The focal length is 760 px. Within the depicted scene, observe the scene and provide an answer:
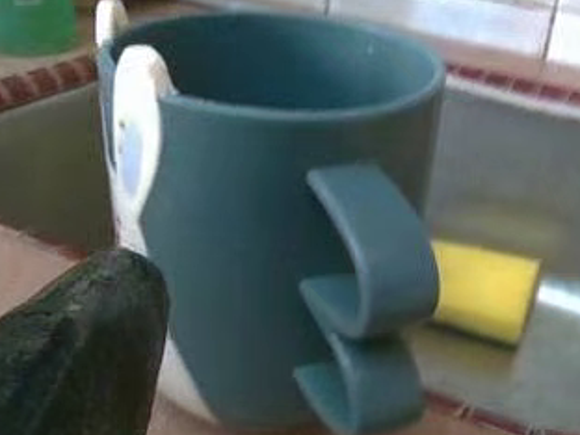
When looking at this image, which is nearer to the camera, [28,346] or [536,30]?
[28,346]

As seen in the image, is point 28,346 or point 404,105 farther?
point 404,105

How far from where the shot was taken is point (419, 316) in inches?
5.32

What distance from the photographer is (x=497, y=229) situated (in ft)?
1.753

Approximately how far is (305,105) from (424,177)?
63 mm

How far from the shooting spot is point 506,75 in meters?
0.523

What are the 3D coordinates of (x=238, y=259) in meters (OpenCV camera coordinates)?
(-0.011, 0.009, 0.158)

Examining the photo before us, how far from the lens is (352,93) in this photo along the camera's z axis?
0.698ft

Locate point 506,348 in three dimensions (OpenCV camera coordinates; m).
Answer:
(0.146, 0.088, 0.490)

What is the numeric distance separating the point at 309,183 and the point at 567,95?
39.3 cm

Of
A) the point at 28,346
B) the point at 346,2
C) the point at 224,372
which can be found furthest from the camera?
the point at 346,2

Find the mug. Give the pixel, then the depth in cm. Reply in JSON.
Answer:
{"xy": [272, 205], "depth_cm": 15.1}

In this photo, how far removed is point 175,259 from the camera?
0.541ft

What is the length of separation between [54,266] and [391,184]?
0.526 feet

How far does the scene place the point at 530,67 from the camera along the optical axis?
53.8 cm

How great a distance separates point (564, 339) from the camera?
1.616ft

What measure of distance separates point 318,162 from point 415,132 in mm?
24

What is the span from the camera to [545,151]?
1.617 feet
